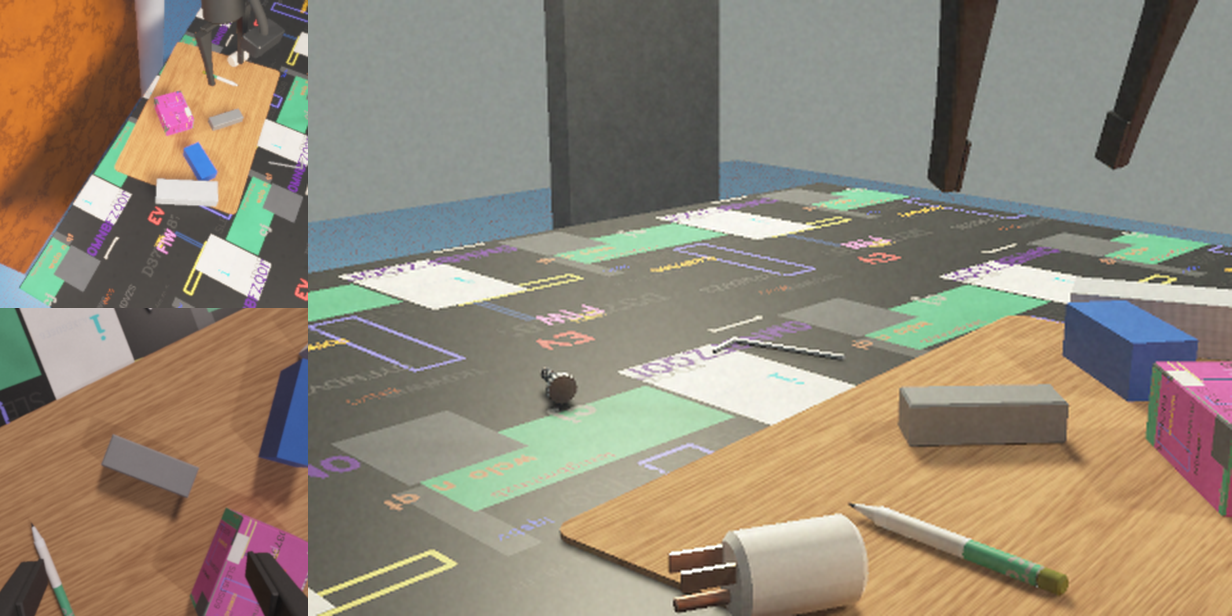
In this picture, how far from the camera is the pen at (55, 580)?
21.3 centimetres
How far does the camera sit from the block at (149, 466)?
20.5 centimetres
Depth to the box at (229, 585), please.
19.5 centimetres
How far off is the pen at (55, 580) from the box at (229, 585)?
12.9 centimetres
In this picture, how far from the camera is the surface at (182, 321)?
22.7 centimetres
